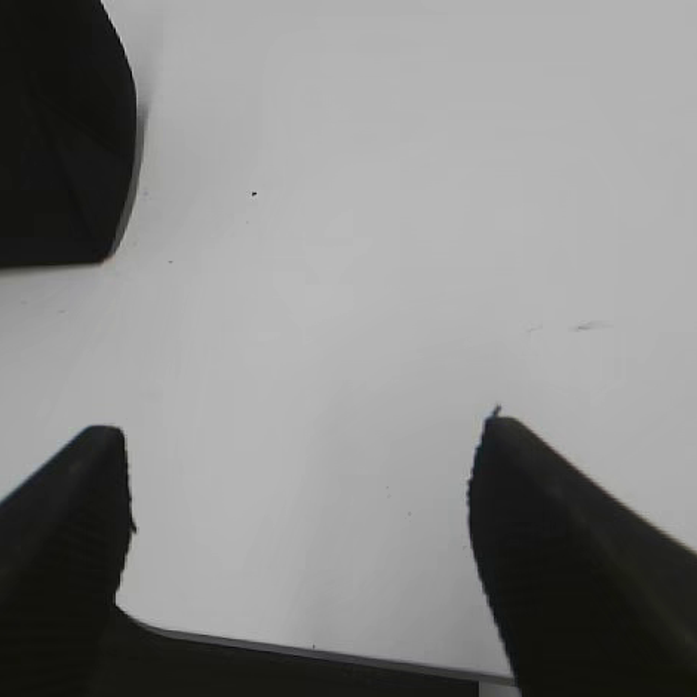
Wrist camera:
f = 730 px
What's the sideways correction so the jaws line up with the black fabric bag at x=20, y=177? 14.1 cm left
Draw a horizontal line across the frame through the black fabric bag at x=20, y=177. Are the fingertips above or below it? below
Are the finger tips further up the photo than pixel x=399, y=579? yes
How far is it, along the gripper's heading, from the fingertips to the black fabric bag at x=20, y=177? ~28.2 cm
